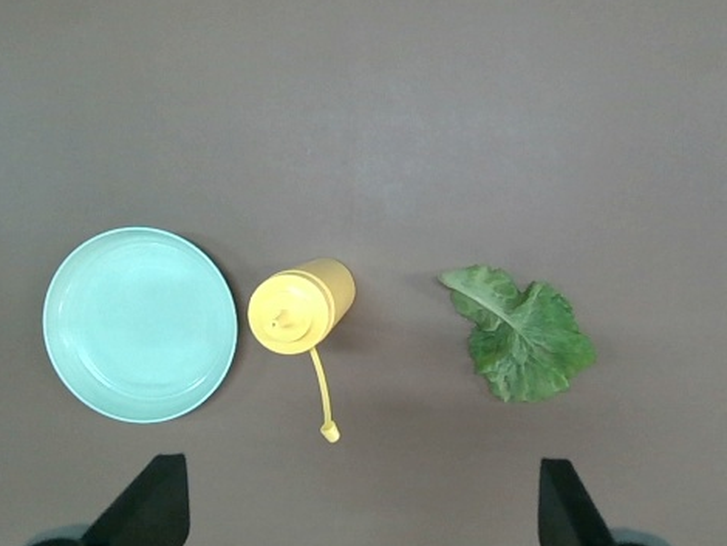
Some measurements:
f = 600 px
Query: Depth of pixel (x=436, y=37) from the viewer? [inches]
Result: Pixel (x=436, y=37) sits about 23.2 inches away.
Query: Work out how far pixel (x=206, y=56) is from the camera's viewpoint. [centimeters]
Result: Maybe 61.4 centimeters.
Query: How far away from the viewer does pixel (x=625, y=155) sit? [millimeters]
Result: Around 578 millimeters.
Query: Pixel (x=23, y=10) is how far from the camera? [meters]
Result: It's about 0.630 meters away.
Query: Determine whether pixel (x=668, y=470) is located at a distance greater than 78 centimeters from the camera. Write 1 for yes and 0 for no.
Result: 0
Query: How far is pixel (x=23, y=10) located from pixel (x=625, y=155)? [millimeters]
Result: Close to 631 millimeters.
